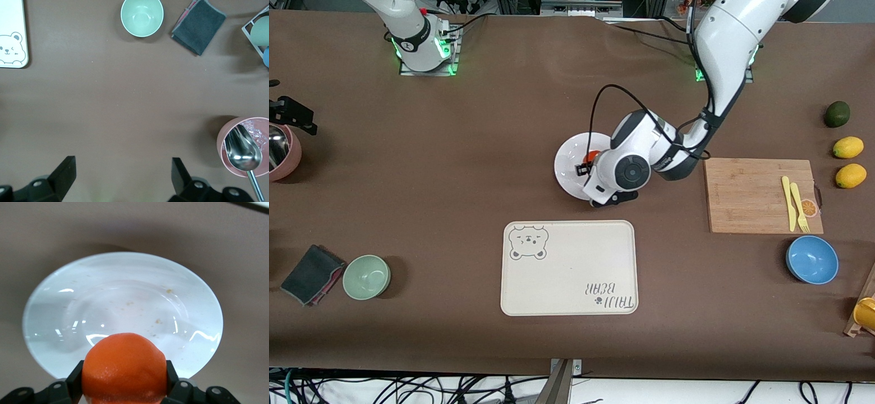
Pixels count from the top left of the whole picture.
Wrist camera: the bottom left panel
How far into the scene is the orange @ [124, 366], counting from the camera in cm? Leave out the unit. 11.6
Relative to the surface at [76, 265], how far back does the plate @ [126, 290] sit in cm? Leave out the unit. 4.2
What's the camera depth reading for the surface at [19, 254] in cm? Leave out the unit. 16.2
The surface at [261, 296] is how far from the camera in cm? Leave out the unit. 20.4
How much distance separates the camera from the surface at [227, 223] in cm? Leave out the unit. 15.5
